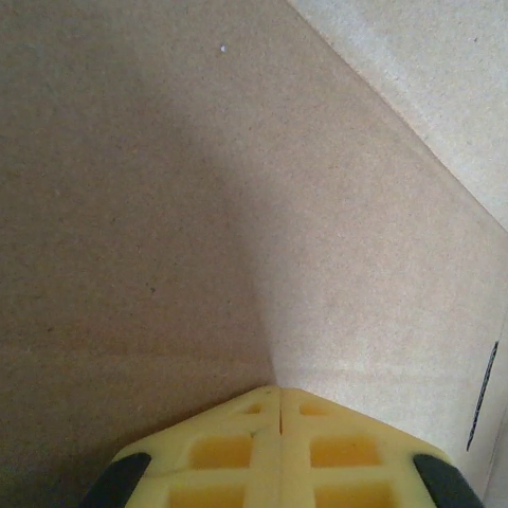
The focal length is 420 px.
Query: What's the spacing between the jaw tips and the cardboard at (x=460, y=68)?
Options: 222 mm | 55 mm | 110 mm | 448 mm
Result: 110 mm
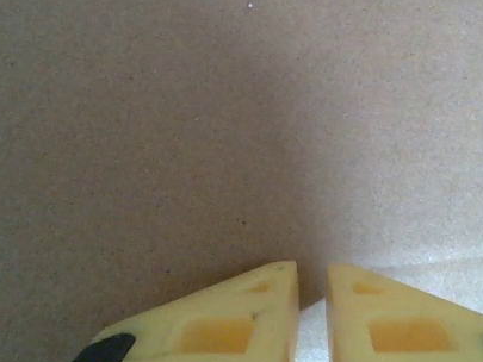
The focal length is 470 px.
Query: What's the spacing between the jaw tips and the cardboard at (x=181, y=98)?
Options: 44 mm | 19 mm | 67 mm | 29 mm
Result: 44 mm
